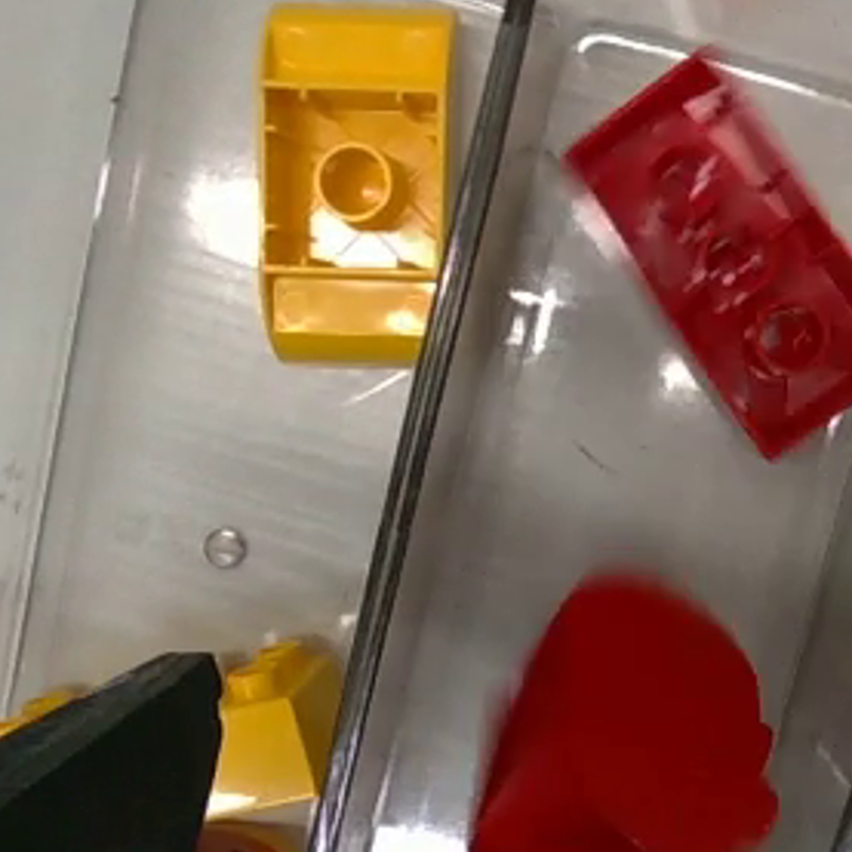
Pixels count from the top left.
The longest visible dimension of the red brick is 6.4 centimeters.
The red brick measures 3.2 centimeters across.
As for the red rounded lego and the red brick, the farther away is the red brick.
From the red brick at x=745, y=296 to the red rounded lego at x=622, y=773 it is 8.5 centimeters.
